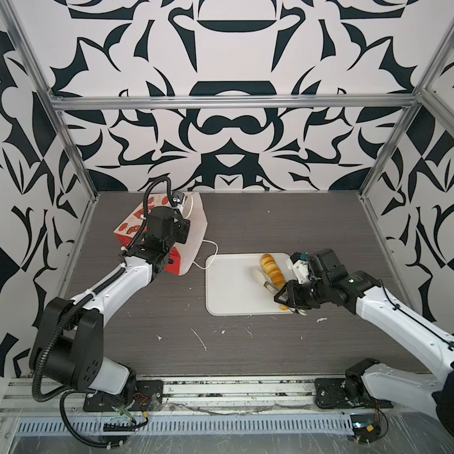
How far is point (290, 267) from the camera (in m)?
0.788
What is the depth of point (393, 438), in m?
0.694
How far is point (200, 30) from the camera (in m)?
0.808
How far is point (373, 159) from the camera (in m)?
1.152
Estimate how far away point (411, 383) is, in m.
0.536
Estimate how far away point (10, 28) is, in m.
0.772
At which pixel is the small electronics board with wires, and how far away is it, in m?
(366, 427), 0.713 m
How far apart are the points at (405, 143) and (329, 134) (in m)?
0.259
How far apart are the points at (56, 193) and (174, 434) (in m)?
0.839
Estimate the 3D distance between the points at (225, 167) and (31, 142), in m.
0.671
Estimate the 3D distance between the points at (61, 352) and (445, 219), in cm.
101.1
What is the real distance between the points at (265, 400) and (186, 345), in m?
0.256
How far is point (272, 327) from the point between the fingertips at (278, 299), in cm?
12.0
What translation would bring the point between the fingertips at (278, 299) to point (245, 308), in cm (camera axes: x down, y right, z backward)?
5.2, -8.7, -8.3
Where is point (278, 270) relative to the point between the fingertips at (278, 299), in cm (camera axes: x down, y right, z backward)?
-5.4, 3.4, -15.9
